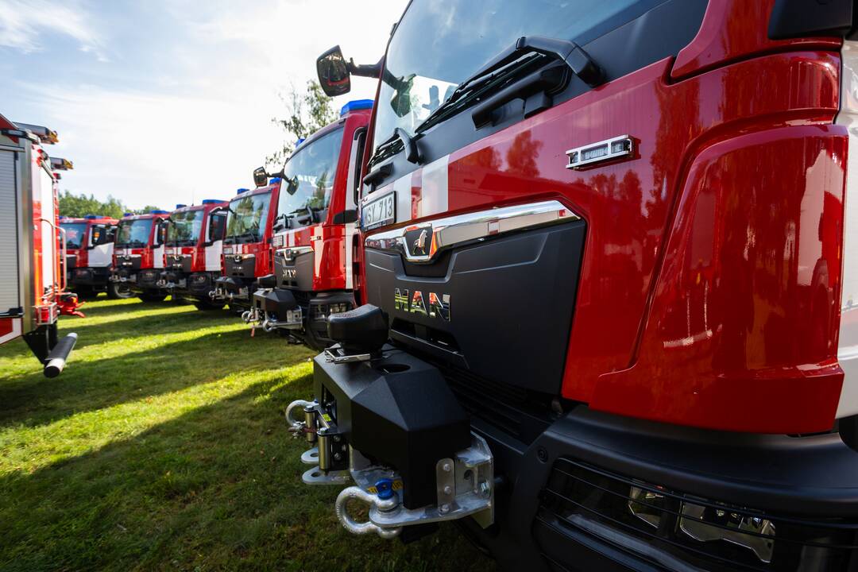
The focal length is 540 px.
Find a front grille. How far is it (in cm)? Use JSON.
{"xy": [497, 402], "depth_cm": 198.6}
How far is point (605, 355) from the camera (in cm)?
146.9
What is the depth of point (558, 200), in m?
1.592
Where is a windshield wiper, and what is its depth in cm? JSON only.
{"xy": [515, 71], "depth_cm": 177.2}
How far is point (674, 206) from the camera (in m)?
1.328
